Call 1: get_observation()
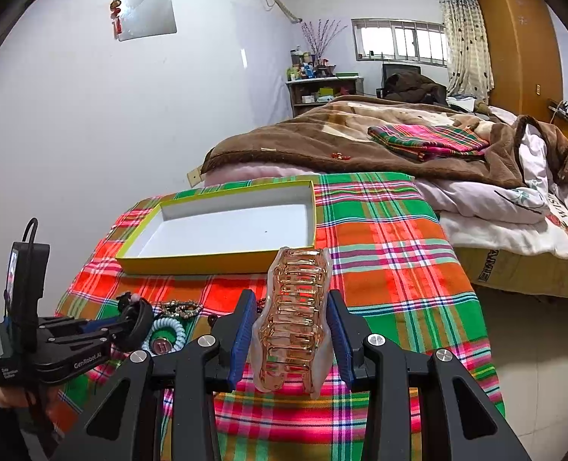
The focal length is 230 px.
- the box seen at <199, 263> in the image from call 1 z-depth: 25 centimeters
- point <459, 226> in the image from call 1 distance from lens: 41 centimeters
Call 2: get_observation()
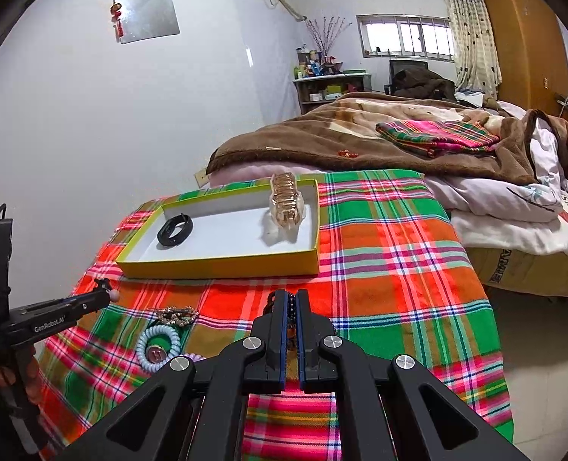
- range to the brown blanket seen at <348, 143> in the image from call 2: 61 centimeters
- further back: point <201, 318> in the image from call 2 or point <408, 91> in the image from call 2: point <408, 91> in the image from call 2
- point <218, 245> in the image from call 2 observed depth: 30 centimeters
